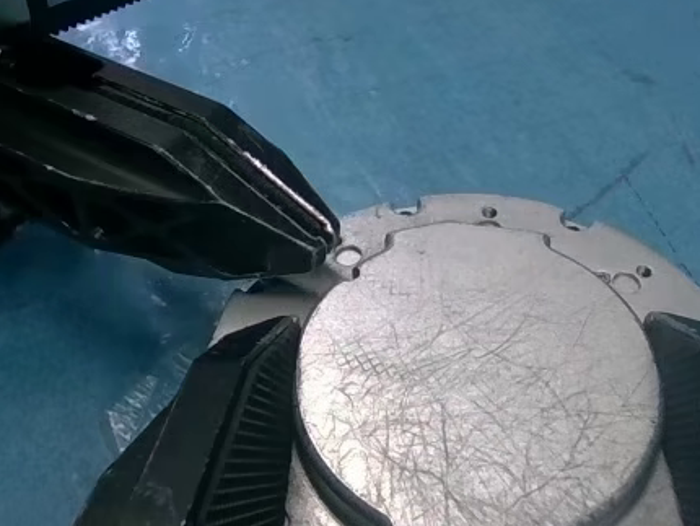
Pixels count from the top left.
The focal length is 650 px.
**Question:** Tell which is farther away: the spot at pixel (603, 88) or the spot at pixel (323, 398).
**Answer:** spot at pixel (603, 88)

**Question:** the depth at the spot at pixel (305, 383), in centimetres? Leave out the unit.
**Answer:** 9.6

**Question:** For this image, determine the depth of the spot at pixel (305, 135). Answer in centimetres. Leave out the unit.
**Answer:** 19.0

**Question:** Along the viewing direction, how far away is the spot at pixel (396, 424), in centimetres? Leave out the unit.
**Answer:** 9.0

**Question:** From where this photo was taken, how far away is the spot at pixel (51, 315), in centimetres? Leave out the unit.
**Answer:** 15.3

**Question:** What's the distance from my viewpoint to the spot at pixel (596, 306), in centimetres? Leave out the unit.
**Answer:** 10.2

